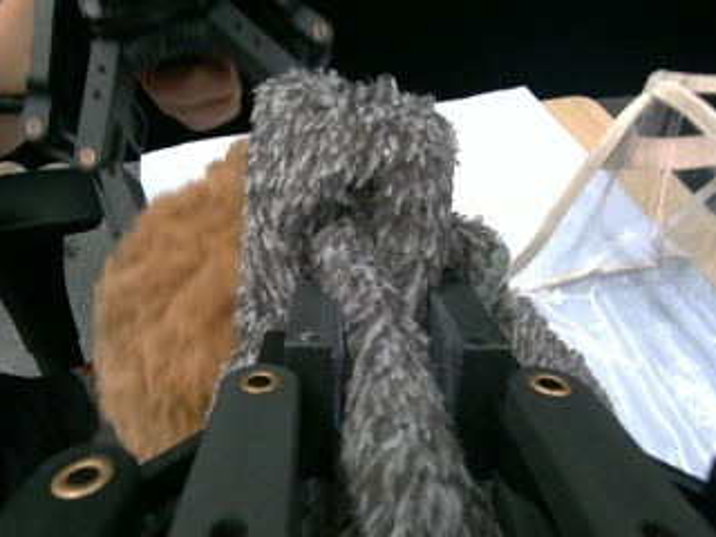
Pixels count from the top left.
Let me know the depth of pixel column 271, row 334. about 8.8 cm
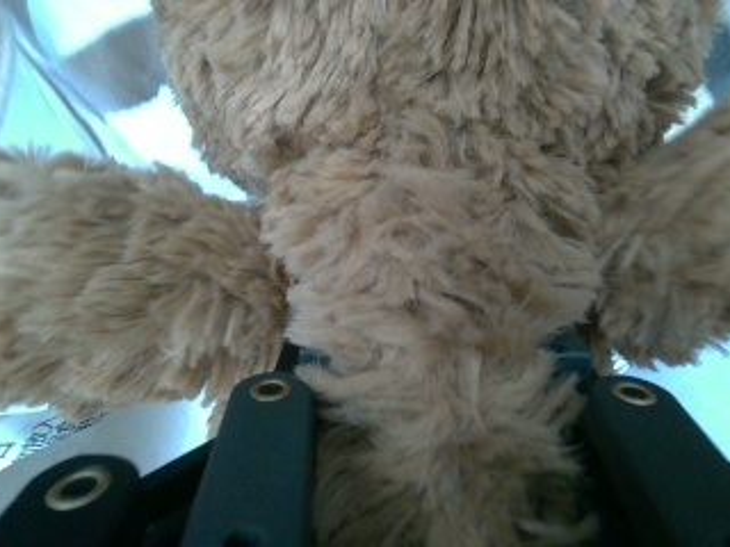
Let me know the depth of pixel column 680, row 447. about 6.0 cm
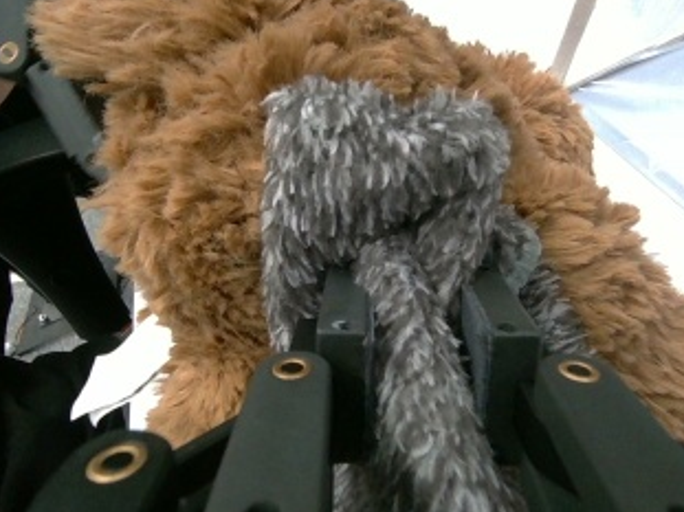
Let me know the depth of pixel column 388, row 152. about 8.7 cm
